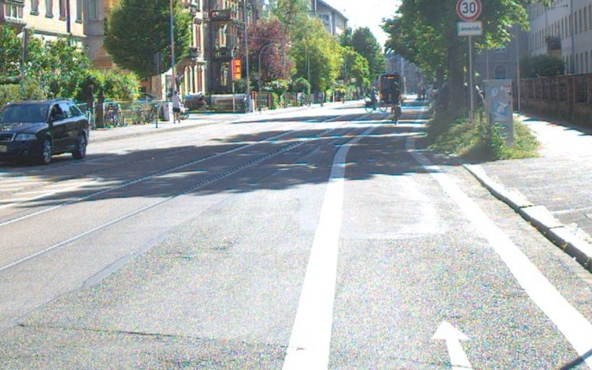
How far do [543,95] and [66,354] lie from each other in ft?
159

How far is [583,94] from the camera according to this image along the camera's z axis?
41.3m

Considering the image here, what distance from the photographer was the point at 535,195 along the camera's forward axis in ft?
53.7

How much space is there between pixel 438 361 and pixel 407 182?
1191 centimetres

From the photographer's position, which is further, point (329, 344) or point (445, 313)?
point (445, 313)

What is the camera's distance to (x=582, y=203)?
14999 millimetres

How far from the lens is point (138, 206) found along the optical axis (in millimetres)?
16808

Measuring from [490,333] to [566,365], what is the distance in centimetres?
83

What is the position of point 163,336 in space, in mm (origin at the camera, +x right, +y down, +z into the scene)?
(-857, 927, 7834)

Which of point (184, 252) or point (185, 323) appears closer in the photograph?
point (185, 323)

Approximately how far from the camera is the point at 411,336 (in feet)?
25.2

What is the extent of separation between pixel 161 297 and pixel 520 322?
2779 millimetres

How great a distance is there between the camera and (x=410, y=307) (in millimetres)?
8650

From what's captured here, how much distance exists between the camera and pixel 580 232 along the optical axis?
40.8 ft

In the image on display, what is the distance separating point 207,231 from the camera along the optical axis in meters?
13.4

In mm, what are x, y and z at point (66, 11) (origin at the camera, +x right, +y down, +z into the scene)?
(-13396, -9691, 69577)

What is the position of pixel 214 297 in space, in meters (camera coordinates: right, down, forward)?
(-0.63, 0.82, 9.36)

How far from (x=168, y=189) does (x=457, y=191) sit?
15.5 ft

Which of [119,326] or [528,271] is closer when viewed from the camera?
[119,326]

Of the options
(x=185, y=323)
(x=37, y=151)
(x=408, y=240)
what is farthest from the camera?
(x=37, y=151)

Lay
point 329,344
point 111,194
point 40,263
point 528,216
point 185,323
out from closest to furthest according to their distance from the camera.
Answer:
point 329,344
point 185,323
point 40,263
point 528,216
point 111,194

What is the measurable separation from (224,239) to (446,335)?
5.08 meters

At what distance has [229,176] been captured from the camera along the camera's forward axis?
2171cm
